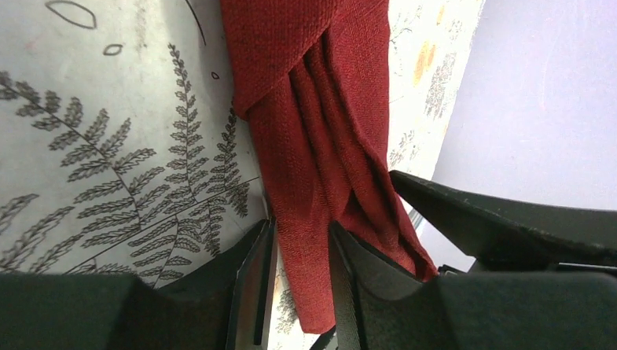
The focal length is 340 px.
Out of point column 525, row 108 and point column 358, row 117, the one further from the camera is point column 525, row 108.
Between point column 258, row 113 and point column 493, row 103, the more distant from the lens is point column 493, row 103.
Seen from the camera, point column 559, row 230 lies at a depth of 144 mm.
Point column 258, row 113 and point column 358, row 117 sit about 65 mm from each other.
